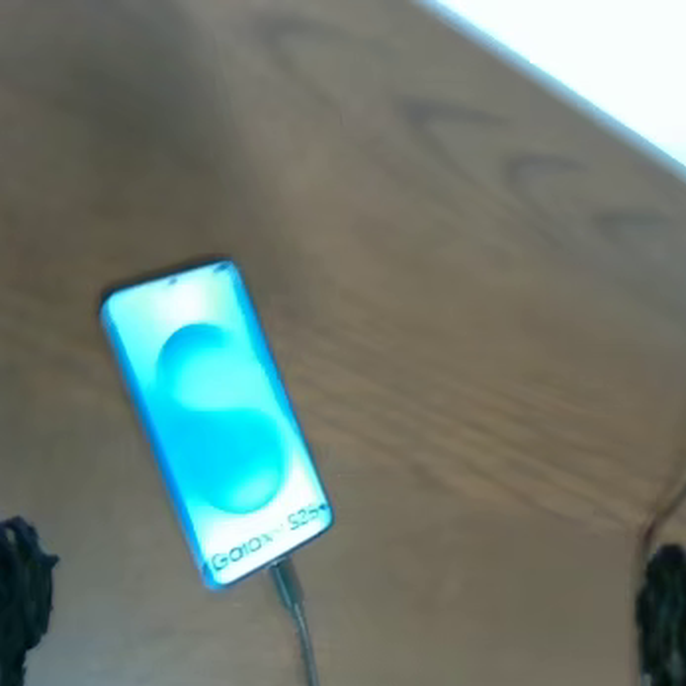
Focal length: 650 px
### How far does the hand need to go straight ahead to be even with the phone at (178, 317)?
23 cm more.

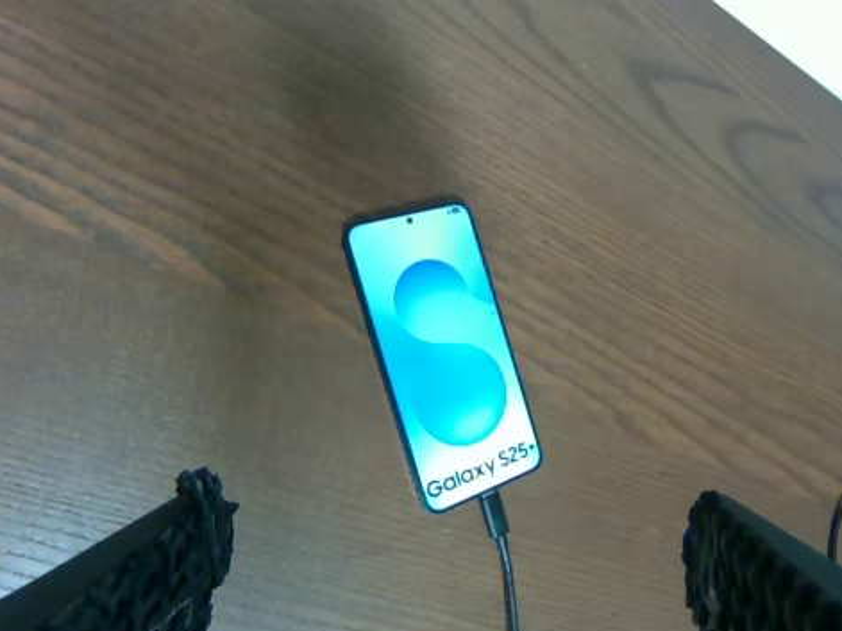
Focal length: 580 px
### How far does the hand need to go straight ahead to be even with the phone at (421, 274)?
22 cm more.

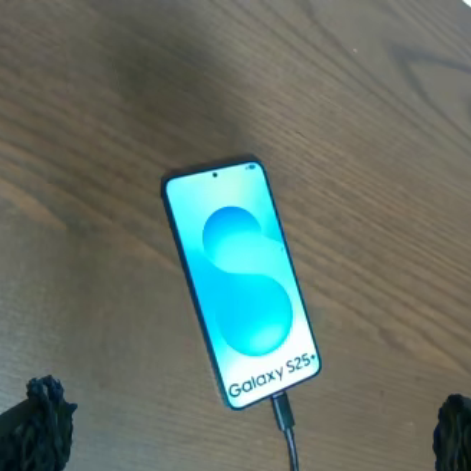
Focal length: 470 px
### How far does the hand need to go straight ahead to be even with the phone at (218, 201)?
22 cm more.

